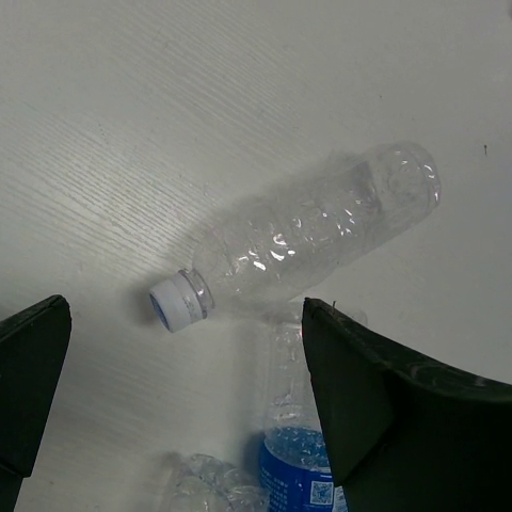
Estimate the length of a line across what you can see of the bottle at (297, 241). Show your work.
Actual size ≈ 7.1 cm
Edge pixels: (271, 197), (320, 280)
Size in the image = √((320 - 271)² + (280 - 197)²) = 96 px
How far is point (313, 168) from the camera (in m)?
0.316
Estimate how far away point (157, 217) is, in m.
0.276
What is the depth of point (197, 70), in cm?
28.5
